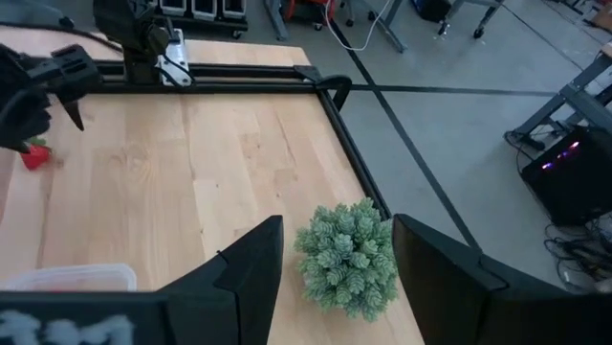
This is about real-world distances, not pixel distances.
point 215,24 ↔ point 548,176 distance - 247.5 cm
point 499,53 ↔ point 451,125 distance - 186.7 cm
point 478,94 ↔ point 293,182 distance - 281.3 cm
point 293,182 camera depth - 55.9 cm
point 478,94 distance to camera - 277.5 cm
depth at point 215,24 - 208.6 cm
